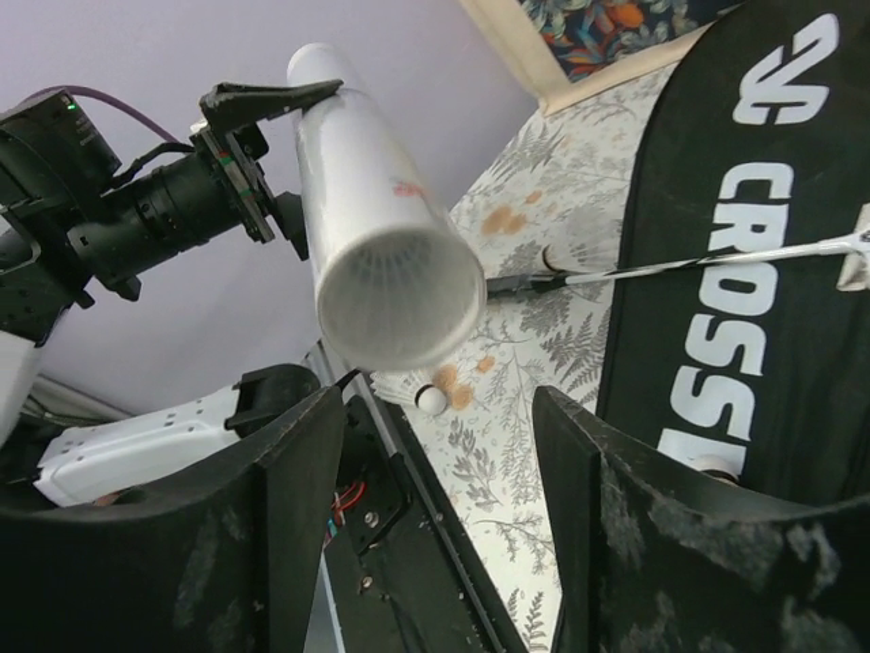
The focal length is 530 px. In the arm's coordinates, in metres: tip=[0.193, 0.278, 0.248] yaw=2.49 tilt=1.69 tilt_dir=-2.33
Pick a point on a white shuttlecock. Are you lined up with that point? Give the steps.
White shuttlecock: at (405, 388)
Spot straight below the gripper: (748, 628)
Gap right in the image ≈ -0.214 m
Gap up in the image ≈ 0.268 m
Image right, in the arm's axes = (cos(yaw), sin(yaw)) = (cos(2.49), sin(2.49)) = (-0.795, 0.606)
Image up, in the arm's axes = (-sin(yaw), cos(yaw)) = (-0.606, -0.795)
Move = gap right × image right + gap up × image up = -0.214 × (-0.795, 0.606) + 0.268 × (-0.606, -0.795) = (0.008, -0.343) m
Target = tip + move = (0.193, 0.278) + (0.008, -0.343) = (0.201, -0.065) m
Length of the move = √(0.008² + (-0.343)²) = 0.343 m
Lined up (within 0.02 m)? 0.343 ≥ 0.02, so no
